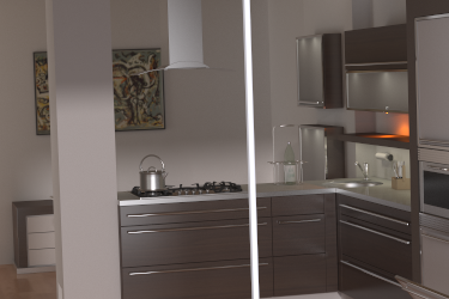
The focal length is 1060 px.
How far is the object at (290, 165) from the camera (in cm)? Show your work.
Opposite edges: (288, 141), (288, 183)
Physical size ≈ 32.1 cm
Size in pixels = 183 - 141 = 42 px
Depth = focal length × physical size / size in pixels = 1060 × 32.1 / 42 = 810.1 cm
